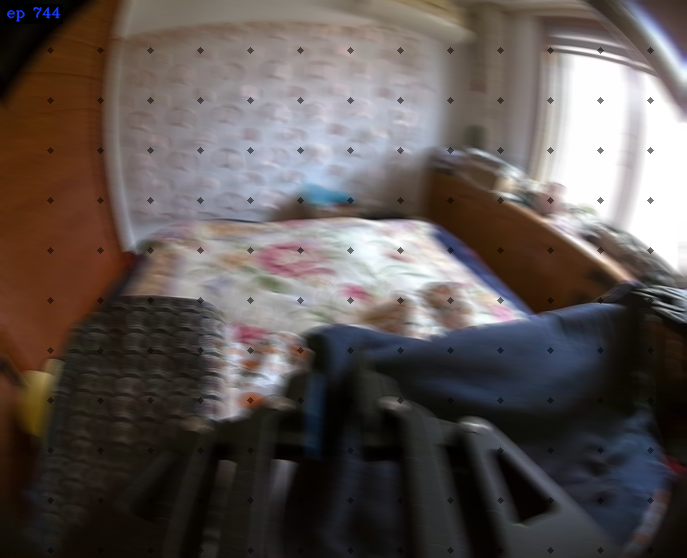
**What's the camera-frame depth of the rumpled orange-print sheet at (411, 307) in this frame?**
66.0 centimeters

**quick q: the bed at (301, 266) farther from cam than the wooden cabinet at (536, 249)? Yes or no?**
no

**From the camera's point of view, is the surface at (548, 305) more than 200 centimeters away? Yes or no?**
no

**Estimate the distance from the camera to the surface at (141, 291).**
66.1 centimeters

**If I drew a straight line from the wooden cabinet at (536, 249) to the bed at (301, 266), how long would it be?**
126.4 centimeters

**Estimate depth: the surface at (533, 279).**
120.8 centimeters

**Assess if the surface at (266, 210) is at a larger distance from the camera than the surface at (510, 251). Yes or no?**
yes

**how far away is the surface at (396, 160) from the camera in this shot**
182.3 centimeters

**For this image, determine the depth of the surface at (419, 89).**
151.6 centimeters

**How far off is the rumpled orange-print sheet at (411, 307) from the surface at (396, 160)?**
157.5 centimeters

